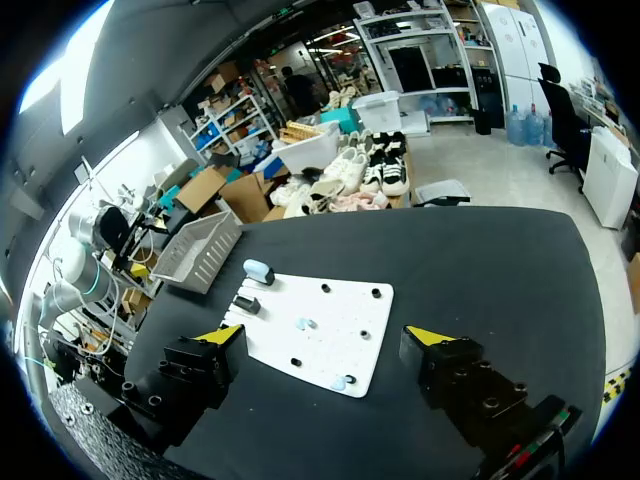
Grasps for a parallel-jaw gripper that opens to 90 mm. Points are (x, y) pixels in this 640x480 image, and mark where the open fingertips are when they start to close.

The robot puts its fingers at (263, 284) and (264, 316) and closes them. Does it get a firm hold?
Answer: No

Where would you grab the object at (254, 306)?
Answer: [[236, 307], [267, 307]]

